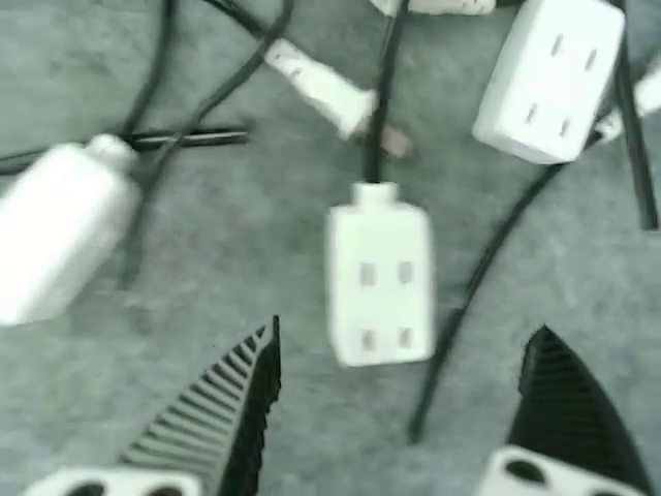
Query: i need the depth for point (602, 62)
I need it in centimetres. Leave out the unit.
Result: 14.3
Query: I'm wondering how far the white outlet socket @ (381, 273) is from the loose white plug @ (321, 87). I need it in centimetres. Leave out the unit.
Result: 5.8
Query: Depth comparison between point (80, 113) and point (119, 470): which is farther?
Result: point (80, 113)
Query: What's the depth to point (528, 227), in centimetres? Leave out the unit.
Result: 16.8
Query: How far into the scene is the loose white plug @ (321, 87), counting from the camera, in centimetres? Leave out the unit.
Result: 13.8
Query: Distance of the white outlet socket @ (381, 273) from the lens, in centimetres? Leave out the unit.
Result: 13.9
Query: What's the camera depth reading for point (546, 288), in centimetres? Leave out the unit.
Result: 17.2
